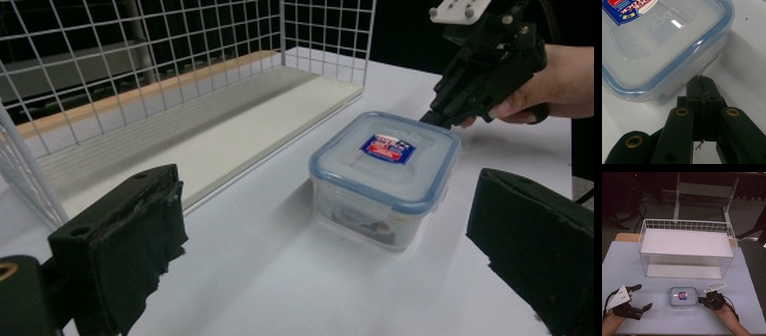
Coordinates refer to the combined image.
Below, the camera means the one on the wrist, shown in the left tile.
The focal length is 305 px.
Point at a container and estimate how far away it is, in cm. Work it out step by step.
Pixel: (384, 168)
Edge pixels: (324, 145), (440, 201)
Size in the image = sqrt((440 - 324)**2 + (201 - 145)**2) = 129 px
Real size ~ 9.3 cm
Depth = focal length * real size / size in the image = 305 * 9.3 / 129 = 22.0 cm
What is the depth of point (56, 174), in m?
0.268
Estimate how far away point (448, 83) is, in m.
0.300
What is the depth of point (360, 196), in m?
0.200
